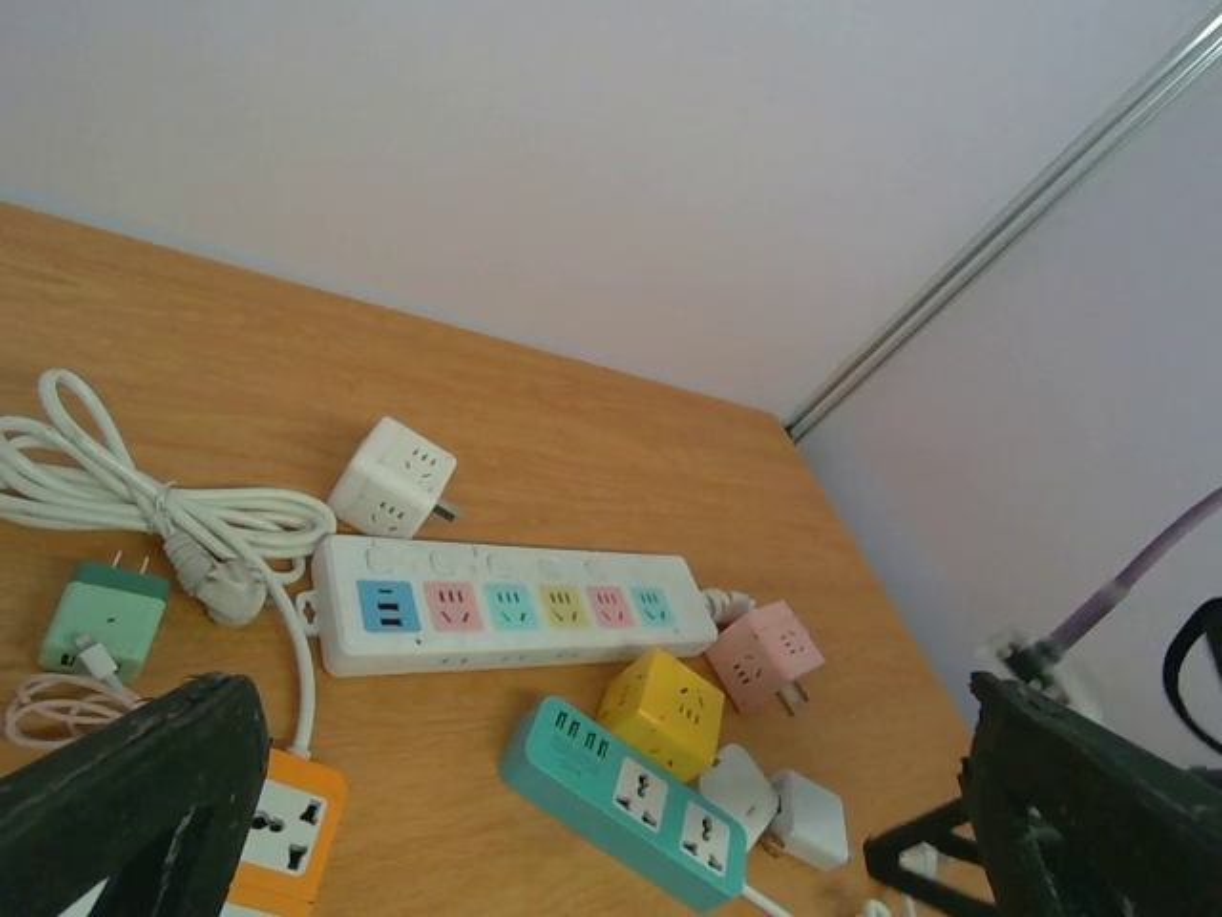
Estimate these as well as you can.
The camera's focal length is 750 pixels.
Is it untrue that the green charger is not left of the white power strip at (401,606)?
yes

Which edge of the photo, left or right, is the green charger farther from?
right

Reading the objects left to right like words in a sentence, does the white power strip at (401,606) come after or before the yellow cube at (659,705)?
before

